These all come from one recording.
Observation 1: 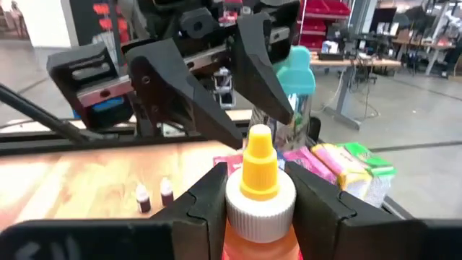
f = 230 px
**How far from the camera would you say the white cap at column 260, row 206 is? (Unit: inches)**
3.2 inches

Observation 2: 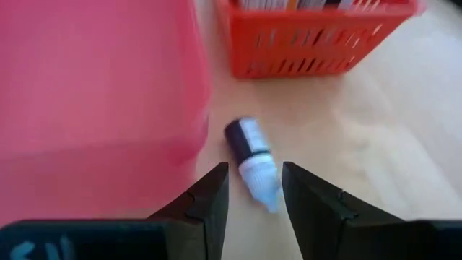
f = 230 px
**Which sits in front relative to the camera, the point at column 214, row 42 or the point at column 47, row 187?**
the point at column 47, row 187

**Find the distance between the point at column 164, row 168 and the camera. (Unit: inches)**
4.9 inches

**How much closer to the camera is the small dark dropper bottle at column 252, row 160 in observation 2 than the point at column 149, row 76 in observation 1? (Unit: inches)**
1.1 inches

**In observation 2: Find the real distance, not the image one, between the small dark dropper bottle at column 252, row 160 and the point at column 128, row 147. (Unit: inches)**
2.8 inches

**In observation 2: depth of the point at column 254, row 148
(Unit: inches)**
4.7 inches

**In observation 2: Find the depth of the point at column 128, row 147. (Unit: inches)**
5.1 inches

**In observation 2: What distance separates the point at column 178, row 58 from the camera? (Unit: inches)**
6.9 inches

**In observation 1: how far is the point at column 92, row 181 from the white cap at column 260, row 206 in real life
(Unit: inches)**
17.0 inches

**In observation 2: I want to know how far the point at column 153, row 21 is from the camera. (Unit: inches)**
7.8 inches

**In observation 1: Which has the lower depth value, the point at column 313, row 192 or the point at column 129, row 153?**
the point at column 313, row 192

